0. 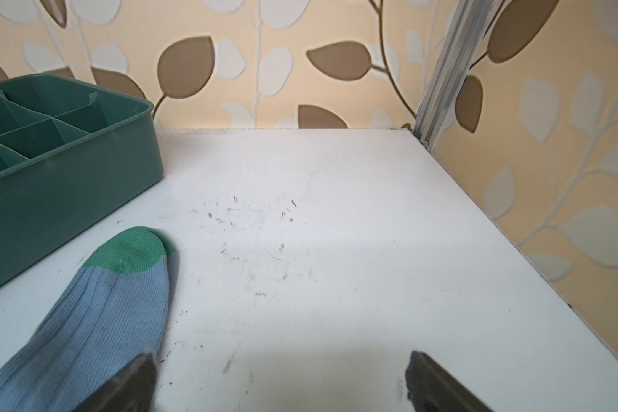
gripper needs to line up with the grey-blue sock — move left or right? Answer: left
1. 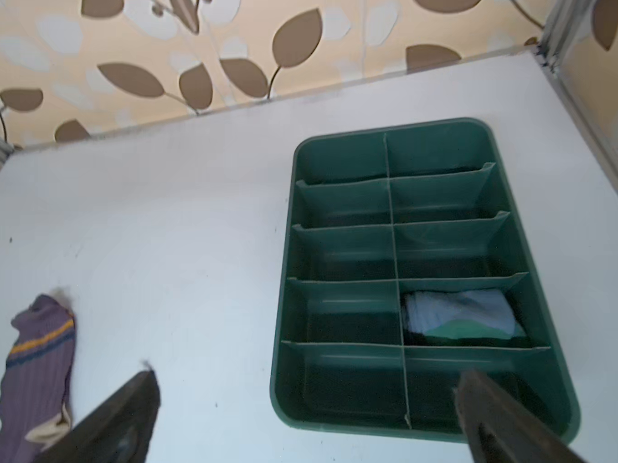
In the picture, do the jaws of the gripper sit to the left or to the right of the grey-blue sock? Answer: left
